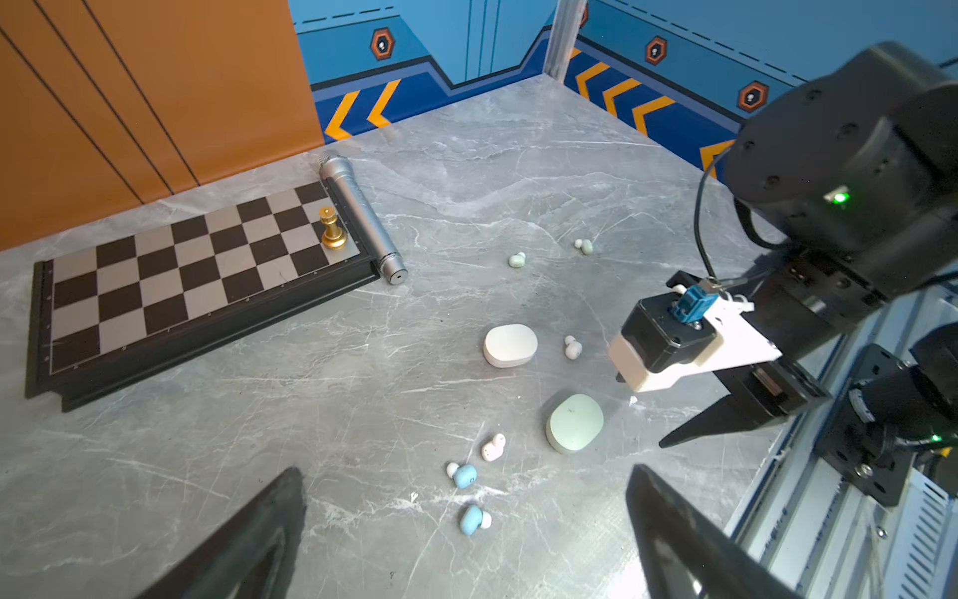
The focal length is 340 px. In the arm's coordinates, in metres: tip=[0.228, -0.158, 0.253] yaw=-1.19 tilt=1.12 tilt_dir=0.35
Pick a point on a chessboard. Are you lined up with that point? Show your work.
Chessboard: at (196, 270)
Where the gripper would land if lowered vertically: (443, 541)
Offset right in the picture ≈ -0.279 m
Offset up in the picture ≈ 0.228 m
Picture right, in the arm's axes = (cos(yaw), sin(yaw)) = (cos(-1.19), sin(-1.19)) = (0.372, -0.928)
Picture up, in the arm's axes = (-sin(yaw), cos(yaw)) = (0.928, 0.372)
Move = offset right * picture right + offset up * picture up = -0.279 * (0.372, -0.928) + 0.228 * (0.928, 0.372) = (0.108, 0.344) m
New position = tip + move = (0.228, -0.158) + (0.108, 0.344) = (0.336, 0.186) m
Length of the move = sqrt(0.108^2 + 0.344^2) = 0.361 m
Lined up (within 0.02 m)? 0.361 >= 0.02, so no
